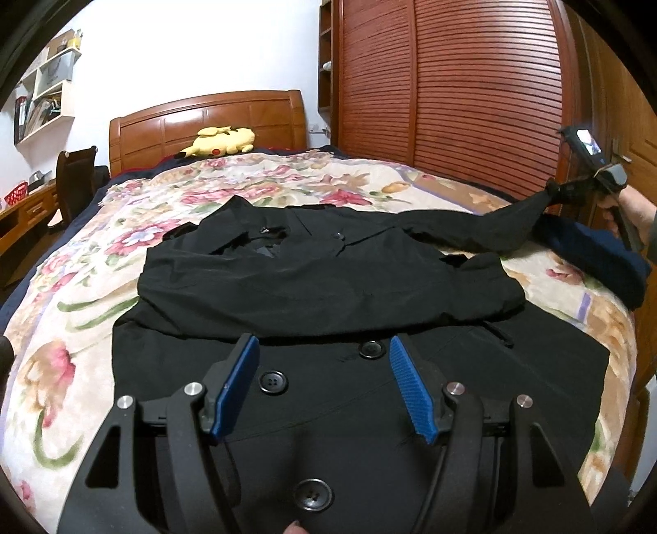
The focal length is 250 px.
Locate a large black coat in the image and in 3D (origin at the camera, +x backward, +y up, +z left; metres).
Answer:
(329, 288), at (-0.298, -0.018, -0.003)

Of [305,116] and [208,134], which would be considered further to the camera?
[305,116]

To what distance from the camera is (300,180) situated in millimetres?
880

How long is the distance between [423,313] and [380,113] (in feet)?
4.054

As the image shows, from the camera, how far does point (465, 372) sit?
0.184 meters

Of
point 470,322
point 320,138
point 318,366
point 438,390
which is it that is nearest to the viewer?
point 438,390

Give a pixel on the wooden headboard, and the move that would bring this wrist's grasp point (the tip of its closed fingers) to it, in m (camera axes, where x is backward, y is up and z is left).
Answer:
(205,119), offset (-1.208, 1.073, 0.817)

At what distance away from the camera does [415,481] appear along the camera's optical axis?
10.9 cm

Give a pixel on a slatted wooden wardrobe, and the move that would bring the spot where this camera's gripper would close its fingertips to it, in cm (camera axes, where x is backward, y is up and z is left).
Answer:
(452, 90), offset (-56.3, 73.5, -48.4)

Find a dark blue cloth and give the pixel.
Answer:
(595, 255)

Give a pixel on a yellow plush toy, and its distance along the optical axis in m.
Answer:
(222, 142), 1.285 m

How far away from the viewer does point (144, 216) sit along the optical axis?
0.617 m

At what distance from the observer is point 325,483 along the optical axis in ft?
0.378

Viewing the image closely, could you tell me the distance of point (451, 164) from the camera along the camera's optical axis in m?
0.841

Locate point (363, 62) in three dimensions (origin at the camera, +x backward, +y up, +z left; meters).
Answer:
(-1.059, 1.205, -0.212)

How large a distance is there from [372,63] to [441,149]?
0.686 m

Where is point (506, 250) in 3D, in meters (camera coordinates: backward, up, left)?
(-0.393, 0.043, -0.346)

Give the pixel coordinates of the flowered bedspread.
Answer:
(82, 329)

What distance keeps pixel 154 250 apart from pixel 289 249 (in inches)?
9.19

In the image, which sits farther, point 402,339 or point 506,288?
point 506,288

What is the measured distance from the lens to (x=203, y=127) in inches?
52.93

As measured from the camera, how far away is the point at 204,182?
99.1cm

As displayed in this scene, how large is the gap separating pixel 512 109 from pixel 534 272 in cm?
61.1
